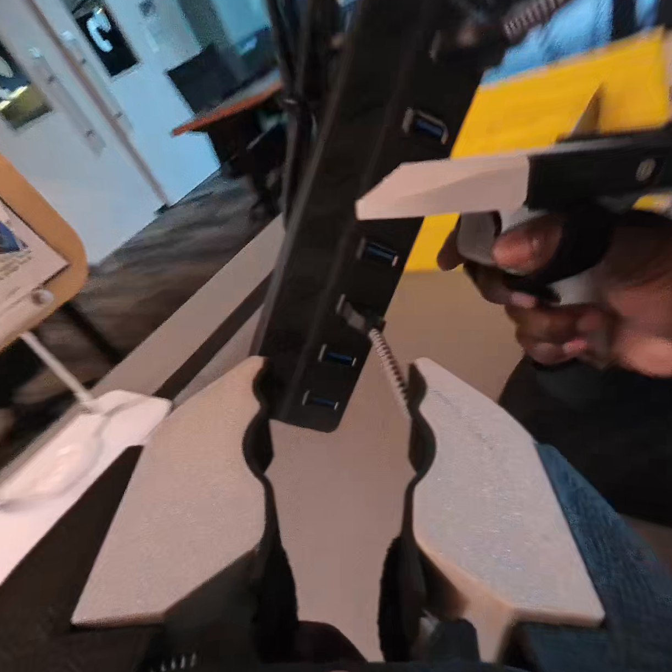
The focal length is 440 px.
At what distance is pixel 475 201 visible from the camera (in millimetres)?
150

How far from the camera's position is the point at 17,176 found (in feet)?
1.430

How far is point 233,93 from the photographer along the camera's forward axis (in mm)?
2701

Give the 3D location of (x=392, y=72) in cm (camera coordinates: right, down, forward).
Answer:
(1.8, -8.2, 15.5)

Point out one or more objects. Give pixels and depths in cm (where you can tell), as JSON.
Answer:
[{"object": "hub", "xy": [354, 150], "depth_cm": 16.1}, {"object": "thin silver cable", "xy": [391, 371]}]

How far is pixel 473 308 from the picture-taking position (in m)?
0.409

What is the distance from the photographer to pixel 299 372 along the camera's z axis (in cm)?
18.1

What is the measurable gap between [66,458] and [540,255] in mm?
509

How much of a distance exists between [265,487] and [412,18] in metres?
0.148

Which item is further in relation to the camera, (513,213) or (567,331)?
(567,331)

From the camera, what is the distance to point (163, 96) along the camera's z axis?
5093mm

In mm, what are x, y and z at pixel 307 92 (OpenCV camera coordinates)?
(-10, -81, 166)

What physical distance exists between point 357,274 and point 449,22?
8.1cm

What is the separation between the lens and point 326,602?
0.242 m

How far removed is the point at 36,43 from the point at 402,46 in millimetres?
5385

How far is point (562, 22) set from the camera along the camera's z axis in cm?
321.4
